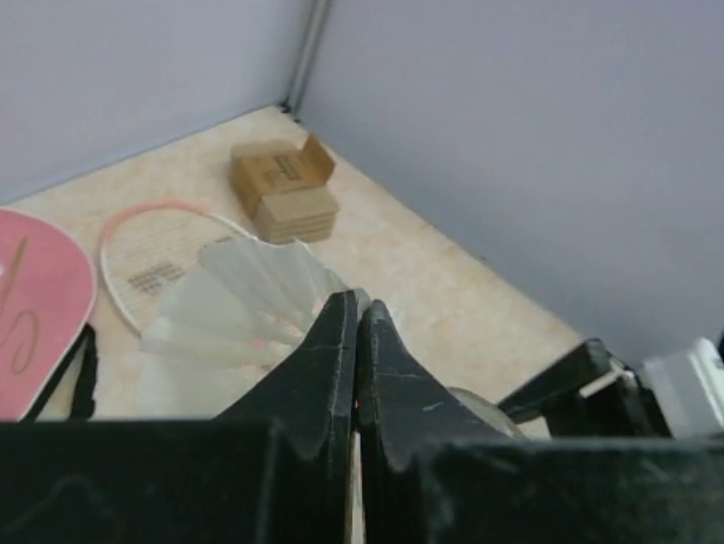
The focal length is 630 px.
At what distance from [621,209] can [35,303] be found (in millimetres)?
702

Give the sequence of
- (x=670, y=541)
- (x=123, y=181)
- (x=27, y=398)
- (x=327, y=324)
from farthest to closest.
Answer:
(x=123, y=181) → (x=27, y=398) → (x=327, y=324) → (x=670, y=541)

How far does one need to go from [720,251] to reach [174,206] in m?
0.681

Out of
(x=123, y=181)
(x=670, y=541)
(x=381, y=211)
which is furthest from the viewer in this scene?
(x=381, y=211)

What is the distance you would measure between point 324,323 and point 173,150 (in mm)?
805

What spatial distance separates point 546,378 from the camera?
1.236 feet

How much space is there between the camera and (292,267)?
17.8cm

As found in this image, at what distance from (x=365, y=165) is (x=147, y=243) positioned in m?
0.412

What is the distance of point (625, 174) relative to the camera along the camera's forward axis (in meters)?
0.789

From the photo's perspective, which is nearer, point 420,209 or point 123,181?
point 123,181

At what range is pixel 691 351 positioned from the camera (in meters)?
0.297

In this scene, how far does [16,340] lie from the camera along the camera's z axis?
582 mm

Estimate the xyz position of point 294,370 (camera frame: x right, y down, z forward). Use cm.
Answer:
(-1.1, 1.5, 9.9)

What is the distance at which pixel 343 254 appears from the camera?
0.834 meters

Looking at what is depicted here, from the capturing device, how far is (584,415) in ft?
1.255

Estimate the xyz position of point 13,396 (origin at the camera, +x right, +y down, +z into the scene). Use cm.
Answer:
(-30.8, 11.0, 54.8)

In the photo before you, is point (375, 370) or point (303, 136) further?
point (303, 136)

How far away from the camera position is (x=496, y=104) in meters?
0.851

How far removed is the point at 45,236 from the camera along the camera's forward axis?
26.14 inches

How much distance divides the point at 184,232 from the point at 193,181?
10.5cm

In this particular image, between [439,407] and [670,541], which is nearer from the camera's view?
[670,541]

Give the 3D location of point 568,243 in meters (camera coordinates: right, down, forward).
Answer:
(0.291, -0.041, 0.880)

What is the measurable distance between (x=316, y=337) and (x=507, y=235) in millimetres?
853
